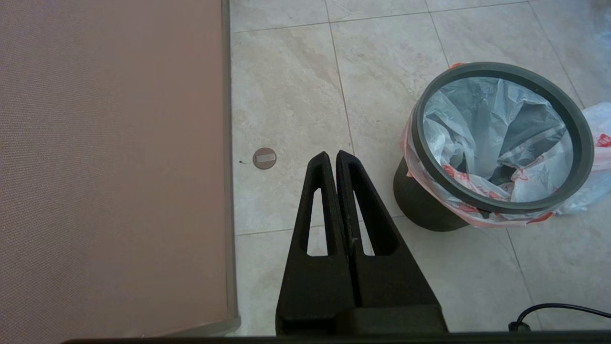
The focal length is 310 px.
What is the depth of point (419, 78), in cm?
86.9
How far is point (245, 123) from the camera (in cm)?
81.5
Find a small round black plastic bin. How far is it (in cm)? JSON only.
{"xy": [423, 209], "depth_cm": 61.6}
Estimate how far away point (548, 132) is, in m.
0.498
